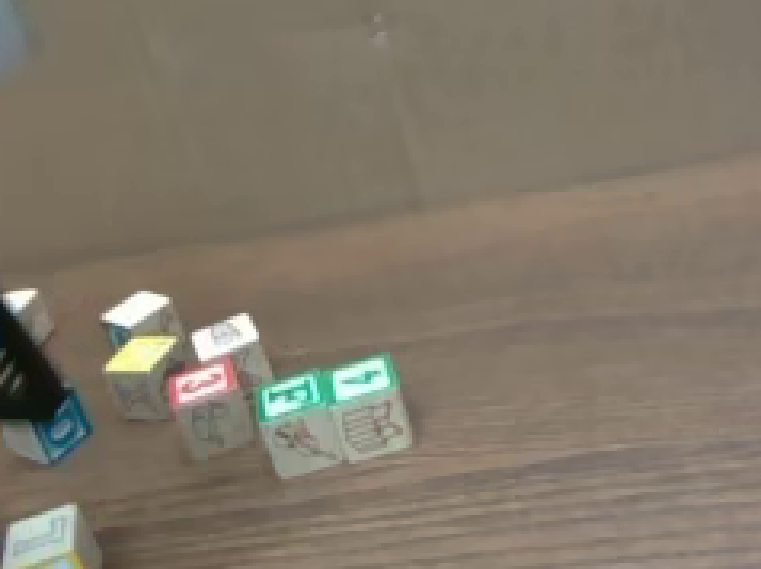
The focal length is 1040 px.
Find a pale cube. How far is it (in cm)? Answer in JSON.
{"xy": [215, 413], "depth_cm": 46.5}
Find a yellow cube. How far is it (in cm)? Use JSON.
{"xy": [49, 545], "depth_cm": 39.7}
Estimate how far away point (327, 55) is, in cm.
62.8
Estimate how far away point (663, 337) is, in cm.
45.0
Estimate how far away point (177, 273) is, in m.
0.676
